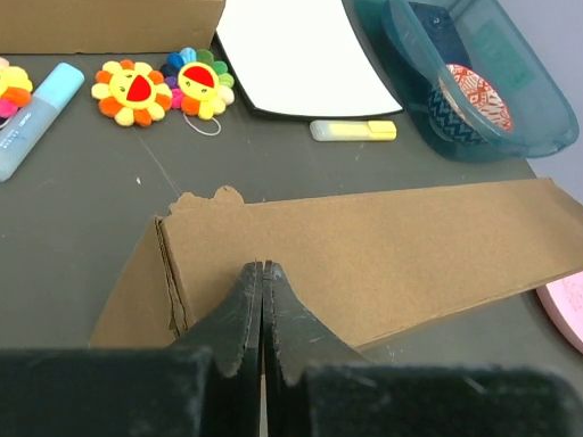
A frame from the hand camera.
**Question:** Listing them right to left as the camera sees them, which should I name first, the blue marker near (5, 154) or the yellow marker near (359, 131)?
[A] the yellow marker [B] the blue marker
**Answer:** A

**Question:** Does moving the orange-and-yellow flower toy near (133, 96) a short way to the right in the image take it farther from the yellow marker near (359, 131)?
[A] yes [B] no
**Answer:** B

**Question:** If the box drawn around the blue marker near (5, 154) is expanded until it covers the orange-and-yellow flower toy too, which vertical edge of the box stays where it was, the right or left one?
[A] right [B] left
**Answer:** B

